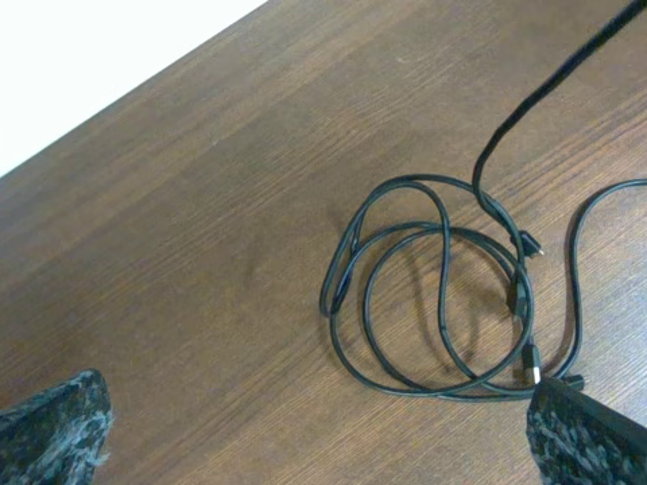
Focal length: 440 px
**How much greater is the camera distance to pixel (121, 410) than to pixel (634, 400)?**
0.068 m

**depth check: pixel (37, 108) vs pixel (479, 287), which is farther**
pixel (37, 108)

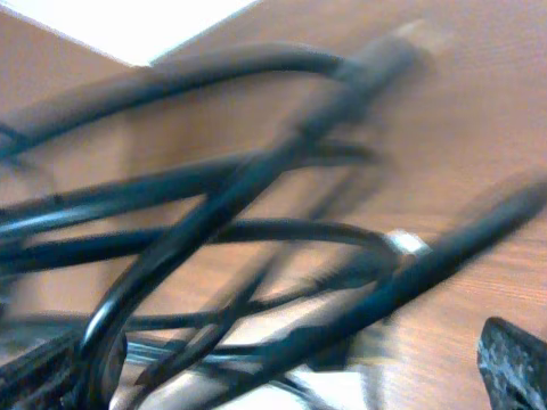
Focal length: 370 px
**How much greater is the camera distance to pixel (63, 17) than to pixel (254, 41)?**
0.194 m

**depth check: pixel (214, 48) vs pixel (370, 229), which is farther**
pixel (214, 48)

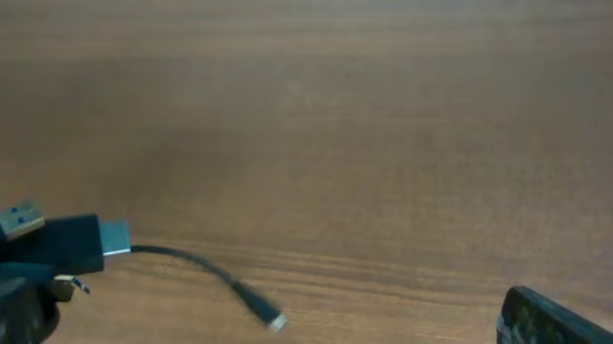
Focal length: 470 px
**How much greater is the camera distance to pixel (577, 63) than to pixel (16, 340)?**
0.420 m

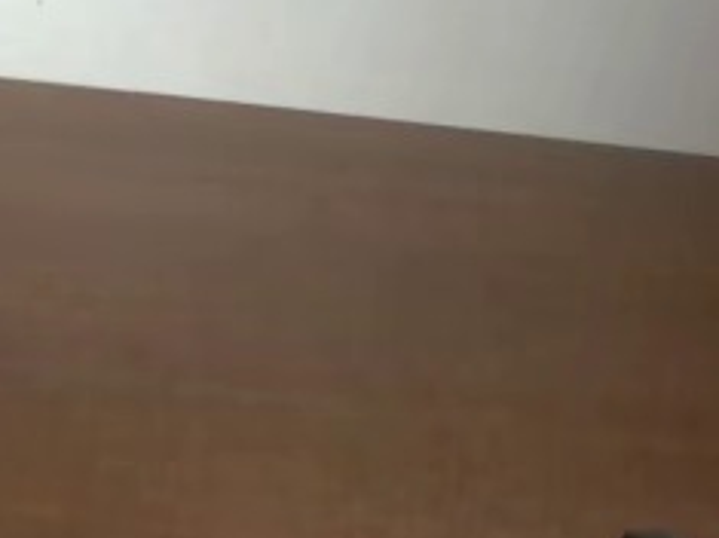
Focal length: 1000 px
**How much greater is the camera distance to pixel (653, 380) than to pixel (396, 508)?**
0.103 m

